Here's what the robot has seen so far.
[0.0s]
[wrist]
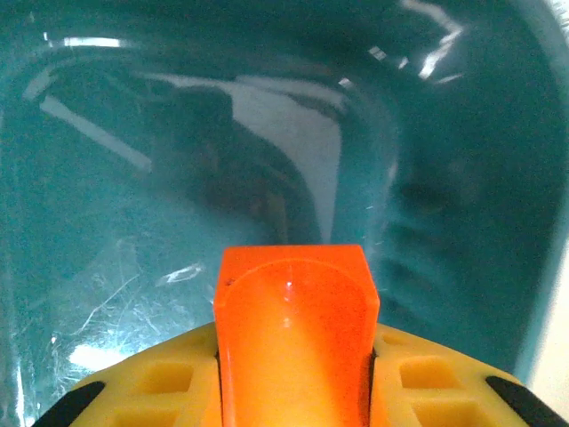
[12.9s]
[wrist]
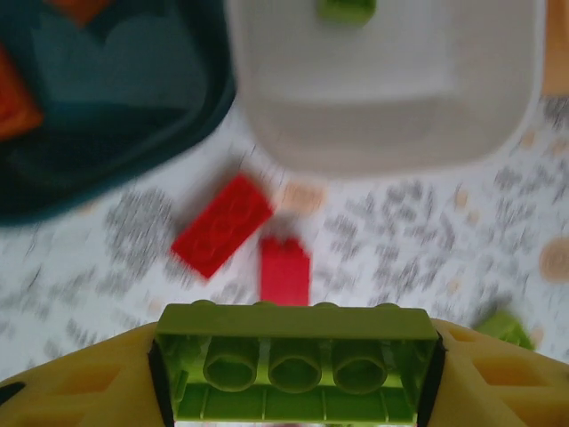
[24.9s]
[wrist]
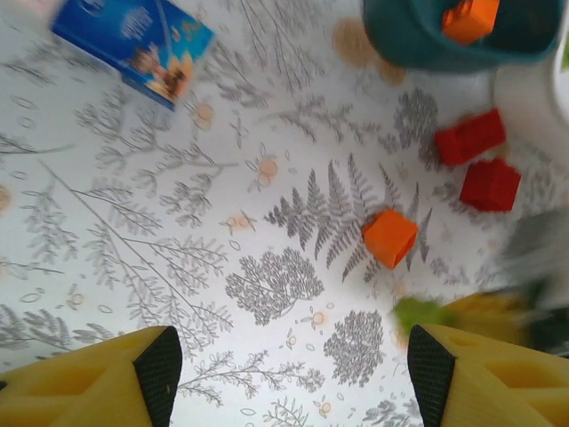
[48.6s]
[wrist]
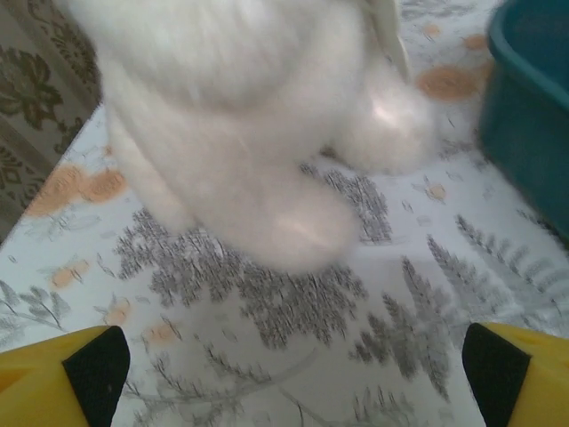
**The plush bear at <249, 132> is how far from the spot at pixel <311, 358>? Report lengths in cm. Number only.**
9.9

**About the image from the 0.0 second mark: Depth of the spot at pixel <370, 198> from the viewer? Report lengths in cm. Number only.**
13.4

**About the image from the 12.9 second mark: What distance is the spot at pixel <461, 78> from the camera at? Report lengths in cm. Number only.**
22.4

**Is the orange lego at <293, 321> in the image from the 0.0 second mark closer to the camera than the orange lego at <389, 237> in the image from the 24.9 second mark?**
Yep.

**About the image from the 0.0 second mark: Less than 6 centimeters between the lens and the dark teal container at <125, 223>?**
Nope.

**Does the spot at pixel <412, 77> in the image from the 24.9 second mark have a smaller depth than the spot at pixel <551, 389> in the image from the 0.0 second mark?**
Nope.

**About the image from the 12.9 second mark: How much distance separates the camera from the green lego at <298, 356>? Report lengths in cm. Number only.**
7.8

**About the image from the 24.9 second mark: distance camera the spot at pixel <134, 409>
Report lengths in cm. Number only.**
6.9

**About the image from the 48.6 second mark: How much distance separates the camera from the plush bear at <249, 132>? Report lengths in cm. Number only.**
11.6

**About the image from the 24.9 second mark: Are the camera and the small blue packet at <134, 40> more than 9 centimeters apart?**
Yep.

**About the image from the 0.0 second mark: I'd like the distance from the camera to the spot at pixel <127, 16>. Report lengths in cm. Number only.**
9.2

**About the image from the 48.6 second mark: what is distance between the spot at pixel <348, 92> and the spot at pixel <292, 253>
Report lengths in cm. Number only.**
7.2

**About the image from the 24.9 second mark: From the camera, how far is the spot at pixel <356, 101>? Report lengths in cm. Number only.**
28.3

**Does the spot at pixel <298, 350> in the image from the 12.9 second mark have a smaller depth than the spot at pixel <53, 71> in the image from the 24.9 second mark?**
Yep.

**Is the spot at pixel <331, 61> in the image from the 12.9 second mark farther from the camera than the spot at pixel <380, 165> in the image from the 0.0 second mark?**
Yep.

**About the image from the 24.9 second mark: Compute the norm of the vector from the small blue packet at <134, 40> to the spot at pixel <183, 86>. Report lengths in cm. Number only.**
3.5

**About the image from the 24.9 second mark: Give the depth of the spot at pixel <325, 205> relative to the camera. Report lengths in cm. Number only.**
27.1

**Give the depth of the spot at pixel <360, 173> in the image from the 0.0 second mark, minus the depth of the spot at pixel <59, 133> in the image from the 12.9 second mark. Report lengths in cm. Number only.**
-7.6

